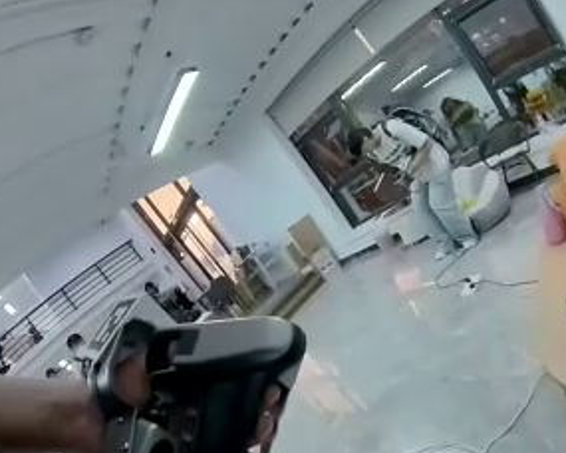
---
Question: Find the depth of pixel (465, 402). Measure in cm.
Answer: 91 cm

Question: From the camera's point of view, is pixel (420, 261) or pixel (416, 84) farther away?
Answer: Pixel (416, 84)

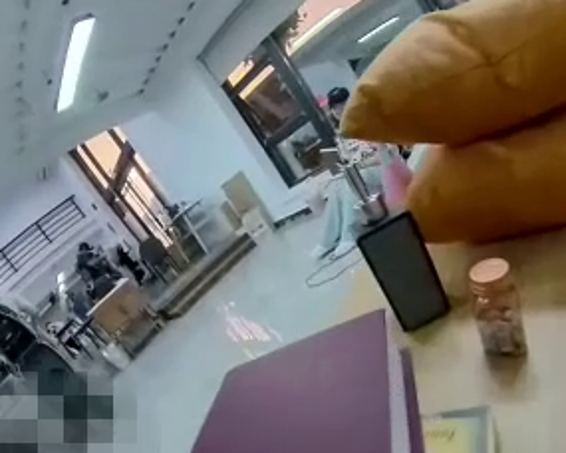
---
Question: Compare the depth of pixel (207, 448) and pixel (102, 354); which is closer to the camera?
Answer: Pixel (207, 448)

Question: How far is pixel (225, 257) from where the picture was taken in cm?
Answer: 403 cm

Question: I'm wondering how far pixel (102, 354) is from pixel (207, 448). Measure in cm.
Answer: 413 cm

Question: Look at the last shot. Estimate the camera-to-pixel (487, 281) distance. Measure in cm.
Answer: 19 cm

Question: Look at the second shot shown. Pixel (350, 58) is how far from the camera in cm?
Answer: 396 cm

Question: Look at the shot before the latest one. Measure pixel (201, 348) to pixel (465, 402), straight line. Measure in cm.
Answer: 124 cm

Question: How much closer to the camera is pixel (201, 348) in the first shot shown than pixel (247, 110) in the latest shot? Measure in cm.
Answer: 412 cm

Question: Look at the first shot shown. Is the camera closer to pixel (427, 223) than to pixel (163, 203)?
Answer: Yes

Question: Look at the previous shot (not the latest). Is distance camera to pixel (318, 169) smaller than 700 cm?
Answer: Yes

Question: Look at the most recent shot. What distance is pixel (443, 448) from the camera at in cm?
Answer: 11 cm

